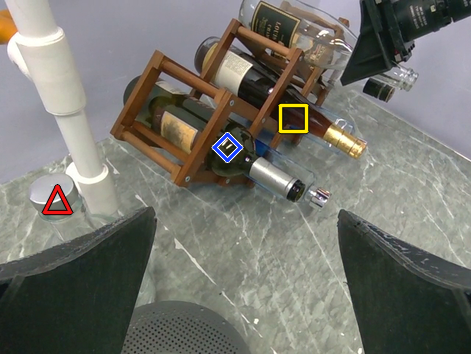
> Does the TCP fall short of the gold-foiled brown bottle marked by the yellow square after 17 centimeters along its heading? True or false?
true
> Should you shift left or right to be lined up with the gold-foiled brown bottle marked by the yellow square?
right
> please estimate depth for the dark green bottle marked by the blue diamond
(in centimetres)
40.6 centimeters
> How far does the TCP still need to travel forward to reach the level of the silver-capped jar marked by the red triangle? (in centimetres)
5.9 centimeters
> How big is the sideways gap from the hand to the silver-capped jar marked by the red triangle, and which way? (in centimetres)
15.0 centimeters left
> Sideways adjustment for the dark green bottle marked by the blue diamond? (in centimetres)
3.6 centimeters left
